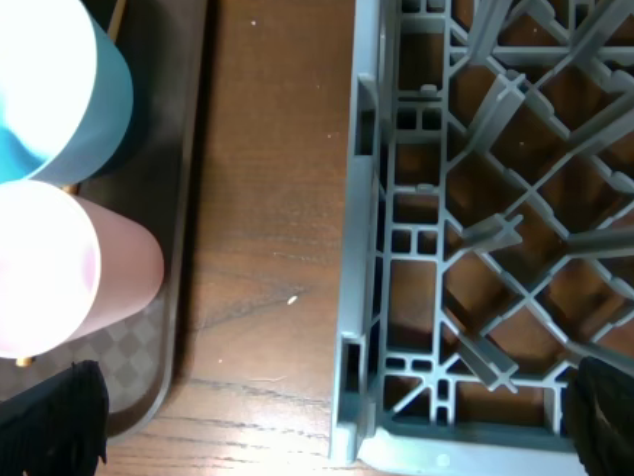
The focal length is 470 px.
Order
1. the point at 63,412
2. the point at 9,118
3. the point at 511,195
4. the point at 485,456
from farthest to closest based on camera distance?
the point at 9,118, the point at 511,195, the point at 485,456, the point at 63,412

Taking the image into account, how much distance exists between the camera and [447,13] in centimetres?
25.4

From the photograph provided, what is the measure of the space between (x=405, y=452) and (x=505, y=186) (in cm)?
14.7

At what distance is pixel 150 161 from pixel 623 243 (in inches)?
9.94

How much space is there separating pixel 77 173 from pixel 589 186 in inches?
11.11

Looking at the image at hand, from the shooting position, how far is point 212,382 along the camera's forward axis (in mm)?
275

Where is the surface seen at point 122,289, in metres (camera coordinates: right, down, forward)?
(-0.093, 0.025, 0.229)

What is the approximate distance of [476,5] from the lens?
25.7 cm

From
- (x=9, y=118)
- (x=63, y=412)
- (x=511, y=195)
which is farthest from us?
(x=9, y=118)

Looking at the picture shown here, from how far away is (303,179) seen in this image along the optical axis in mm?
276

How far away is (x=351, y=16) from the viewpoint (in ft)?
0.914

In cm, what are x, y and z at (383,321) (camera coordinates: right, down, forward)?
(3.6, 4.4, 25.1)

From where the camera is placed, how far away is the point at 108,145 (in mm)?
269

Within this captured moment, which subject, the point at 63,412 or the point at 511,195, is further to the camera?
the point at 511,195

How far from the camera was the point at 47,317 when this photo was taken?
0.241 m

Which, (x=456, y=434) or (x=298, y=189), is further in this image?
(x=298, y=189)

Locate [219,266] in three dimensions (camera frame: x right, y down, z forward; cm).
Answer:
(-5.7, 1.7, 28.0)

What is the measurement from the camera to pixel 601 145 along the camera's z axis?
0.717 feet

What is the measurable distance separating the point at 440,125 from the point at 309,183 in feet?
0.263

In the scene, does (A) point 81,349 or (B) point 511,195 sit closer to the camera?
(B) point 511,195

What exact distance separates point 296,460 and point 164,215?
161 millimetres

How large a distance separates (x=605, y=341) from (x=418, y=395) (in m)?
0.102

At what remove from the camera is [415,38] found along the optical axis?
0.265 meters
